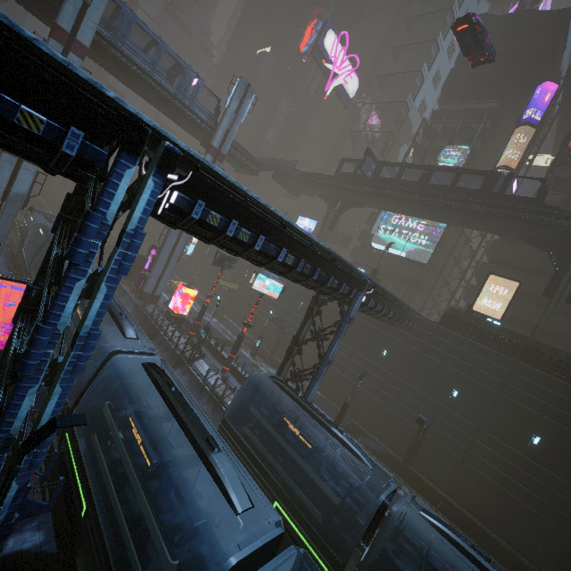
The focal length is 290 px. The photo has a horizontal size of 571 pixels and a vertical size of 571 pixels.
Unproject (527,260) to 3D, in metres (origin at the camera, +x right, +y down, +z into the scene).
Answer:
(26.95, -2.83, 31.77)

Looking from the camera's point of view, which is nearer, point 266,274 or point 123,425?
point 123,425

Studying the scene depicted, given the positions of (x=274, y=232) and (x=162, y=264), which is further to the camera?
(x=162, y=264)

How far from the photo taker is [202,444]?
7758 mm

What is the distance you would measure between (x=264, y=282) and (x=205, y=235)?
13699mm

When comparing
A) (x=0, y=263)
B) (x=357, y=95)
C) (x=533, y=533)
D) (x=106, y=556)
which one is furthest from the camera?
(x=357, y=95)

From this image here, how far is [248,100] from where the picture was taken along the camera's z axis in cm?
3225

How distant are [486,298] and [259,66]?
77937 millimetres

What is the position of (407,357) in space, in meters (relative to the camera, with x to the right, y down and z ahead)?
(11.52, 6.79, 27.00)

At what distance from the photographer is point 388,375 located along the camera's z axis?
89.9ft

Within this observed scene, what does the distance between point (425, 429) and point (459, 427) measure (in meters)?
2.68

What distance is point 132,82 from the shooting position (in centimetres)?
2756

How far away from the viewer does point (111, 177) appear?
6734 millimetres

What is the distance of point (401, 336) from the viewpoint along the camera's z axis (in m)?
27.5

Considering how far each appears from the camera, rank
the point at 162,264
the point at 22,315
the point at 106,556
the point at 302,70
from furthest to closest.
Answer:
the point at 302,70 > the point at 162,264 > the point at 22,315 > the point at 106,556

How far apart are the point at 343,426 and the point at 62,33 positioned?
1510 inches

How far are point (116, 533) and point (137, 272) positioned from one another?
113ft

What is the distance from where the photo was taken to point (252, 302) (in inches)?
1631

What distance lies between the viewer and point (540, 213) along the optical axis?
23938 millimetres

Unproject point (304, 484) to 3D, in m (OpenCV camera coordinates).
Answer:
(0.90, 9.35, 13.39)

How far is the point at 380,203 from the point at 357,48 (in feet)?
162

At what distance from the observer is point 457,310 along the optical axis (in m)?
26.1

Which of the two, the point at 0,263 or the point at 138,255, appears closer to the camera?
the point at 0,263
